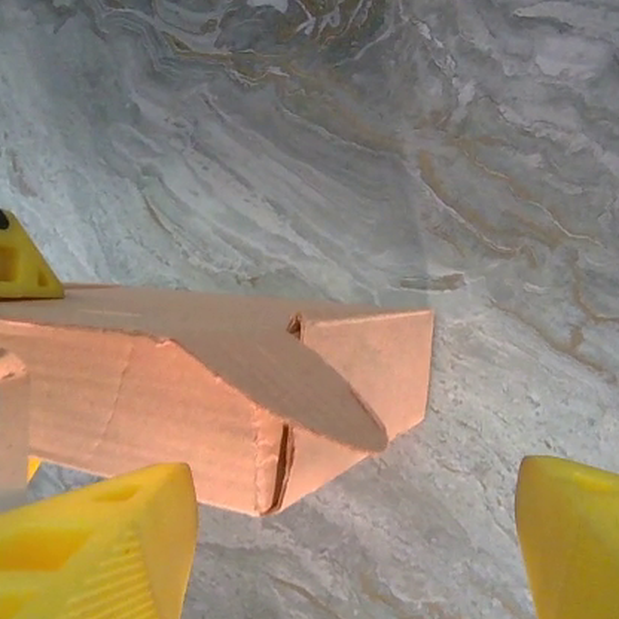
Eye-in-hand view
how far should the hand go to the side and up or down to be in front of the doubled cardboard seen at [217, 387]
Jog 2.7 centimeters left and 0.2 centimeters up.
Is the gripper going to be short of the doubled cardboard seen at [217, 387] even after moving 1 centimeter in the direction it points?
Yep
